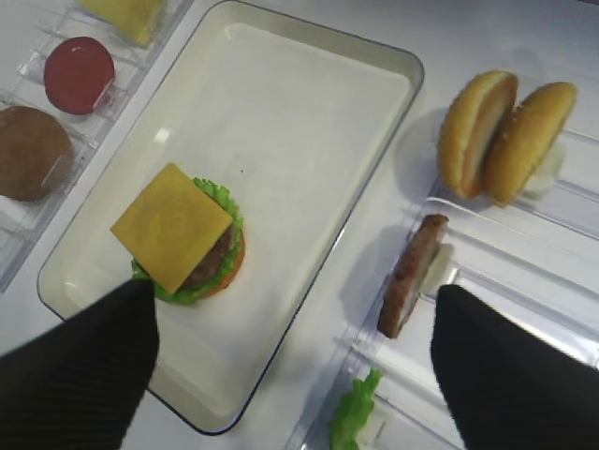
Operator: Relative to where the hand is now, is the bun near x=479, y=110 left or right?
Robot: right
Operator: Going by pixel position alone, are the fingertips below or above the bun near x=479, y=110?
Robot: below
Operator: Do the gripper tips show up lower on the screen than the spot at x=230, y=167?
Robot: yes
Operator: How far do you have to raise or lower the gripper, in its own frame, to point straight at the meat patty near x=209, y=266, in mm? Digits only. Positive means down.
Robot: 119
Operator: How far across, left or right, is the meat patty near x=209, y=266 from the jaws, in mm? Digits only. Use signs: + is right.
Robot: -77
